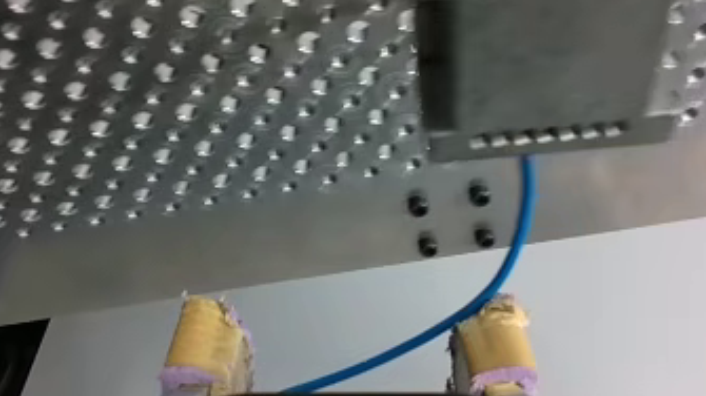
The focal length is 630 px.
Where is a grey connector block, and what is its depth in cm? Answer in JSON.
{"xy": [540, 28], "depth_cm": 10.2}
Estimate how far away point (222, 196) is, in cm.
30.3
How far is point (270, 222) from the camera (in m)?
0.32
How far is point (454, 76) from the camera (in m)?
0.11
